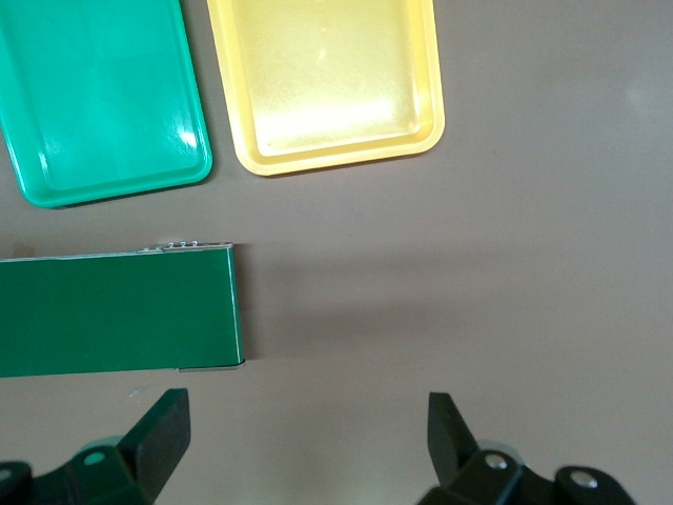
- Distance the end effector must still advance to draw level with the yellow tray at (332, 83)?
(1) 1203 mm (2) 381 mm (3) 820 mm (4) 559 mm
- 2
